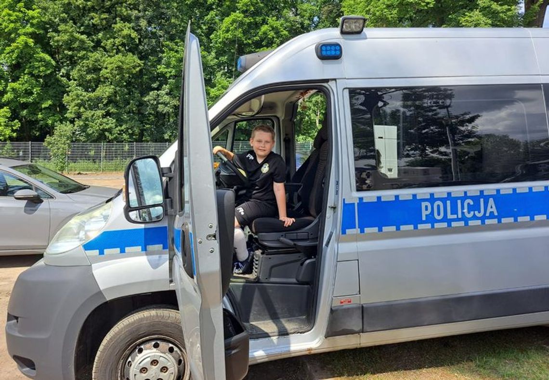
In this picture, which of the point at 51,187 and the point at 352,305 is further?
the point at 51,187

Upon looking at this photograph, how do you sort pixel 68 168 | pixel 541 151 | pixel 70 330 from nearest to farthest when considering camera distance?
1. pixel 70 330
2. pixel 541 151
3. pixel 68 168

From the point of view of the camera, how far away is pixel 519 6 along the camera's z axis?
17.9m

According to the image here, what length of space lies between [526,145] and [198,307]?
2.62 metres

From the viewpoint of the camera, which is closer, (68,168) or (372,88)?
(372,88)

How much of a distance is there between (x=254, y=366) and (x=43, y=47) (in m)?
34.4

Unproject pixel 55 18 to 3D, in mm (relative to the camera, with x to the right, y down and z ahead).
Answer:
(-16095, -12562, 28891)

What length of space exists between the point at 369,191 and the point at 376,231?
0.29m

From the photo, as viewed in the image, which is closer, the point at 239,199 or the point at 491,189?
the point at 491,189

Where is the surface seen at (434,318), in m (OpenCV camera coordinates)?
(1.15, 0.92, 2.82)

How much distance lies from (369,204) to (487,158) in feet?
3.19

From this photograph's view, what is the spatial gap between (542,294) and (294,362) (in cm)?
198

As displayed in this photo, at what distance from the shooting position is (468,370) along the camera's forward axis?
10.1 ft

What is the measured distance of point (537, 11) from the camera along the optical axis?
16.9m

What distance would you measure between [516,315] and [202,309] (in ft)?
8.04

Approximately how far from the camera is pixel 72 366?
246 cm

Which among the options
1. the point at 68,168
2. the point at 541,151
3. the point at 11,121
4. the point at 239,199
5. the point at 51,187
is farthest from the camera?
the point at 11,121

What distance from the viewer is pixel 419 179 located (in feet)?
9.11

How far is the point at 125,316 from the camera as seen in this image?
99.7 inches

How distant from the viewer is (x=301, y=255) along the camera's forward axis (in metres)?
3.12

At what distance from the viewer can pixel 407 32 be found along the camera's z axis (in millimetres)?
2832

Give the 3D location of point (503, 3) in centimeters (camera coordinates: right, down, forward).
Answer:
(982, -800, 1692)

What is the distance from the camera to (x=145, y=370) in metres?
2.50
